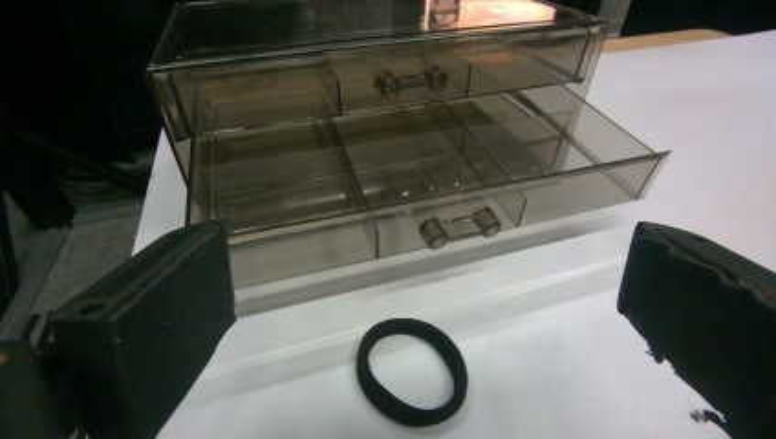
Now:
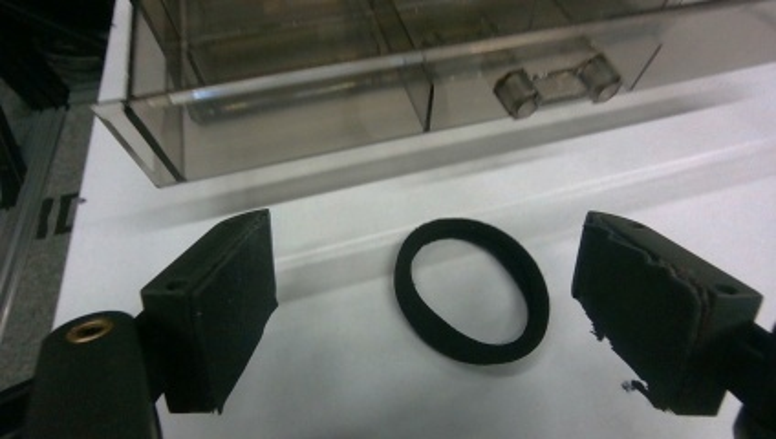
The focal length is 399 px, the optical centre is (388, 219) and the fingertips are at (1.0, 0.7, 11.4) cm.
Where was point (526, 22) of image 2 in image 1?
[455, 174]
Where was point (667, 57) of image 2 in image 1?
[535, 206]
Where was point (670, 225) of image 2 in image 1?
[562, 320]
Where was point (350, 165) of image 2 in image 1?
[328, 280]
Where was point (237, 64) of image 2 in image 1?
[245, 209]
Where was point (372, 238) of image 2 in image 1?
[341, 335]
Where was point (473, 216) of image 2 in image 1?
[416, 317]
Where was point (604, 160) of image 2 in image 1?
[515, 272]
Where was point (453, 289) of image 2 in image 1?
[400, 371]
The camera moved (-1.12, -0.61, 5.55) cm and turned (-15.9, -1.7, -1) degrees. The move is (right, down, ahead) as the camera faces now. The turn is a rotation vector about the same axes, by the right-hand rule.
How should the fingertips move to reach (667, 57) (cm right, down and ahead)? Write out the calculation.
In image 1: (535, 206)
Lens distortion: small
Without the rotation = (535, 206) rotated by (15.9, 1.7, 1) degrees = (557, 93)
Parallax in x = 557 − 667 = -110 px
Pixels from centre = 557 − 388 = 169 px
Depth = (focal length × move right − pixels from centre × move ahead) / parallax = (399 × (-1.12) − 169 × 5.55) / (-110) = (-446.88 − 937.95) / (-110) = -1384.83 / (-110) = 12.6 cm
Right of the camera ≈ 9.0 cm
Down from the camera ≈ -5.2 cm
From the fingertips = (right, down, depth) − fingertips = (9.0, -5.2, 12.6) − (1.0, 0.7, 11.4) = (8.0, -5.9, 1.2) cm
Between the fingers? no
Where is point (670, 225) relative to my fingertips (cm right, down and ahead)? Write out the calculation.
In image 1: (562, 320)
Lens distortion: small
Without the rotation = (562, 320) rotated by (15.9, 1.7, 1) degrees = (570, 211)
Parallax in x = 570 − 670 = -100 px
Pixels from centre = 570 − 388 = 182 px
Depth = (focal length × move right − pixels from centre × move ahead) / parallax = (399 × (-1.12) − 182 × 5.55) / (-100) = (-446.88 − 1010.1) / (-100) = -1456.98 / (-100) = 14.6 cm
Right of the camera ≈ 10.5 cm
Down from the camera ≈ 0.2 cm
From the fingertips = (right, down, depth) − fingertips = (10.5, 0.2, 14.6) − (1.0, 0.7, 11.4) = (9.5, -0.5, 3.2) cm
Between the fingers? no
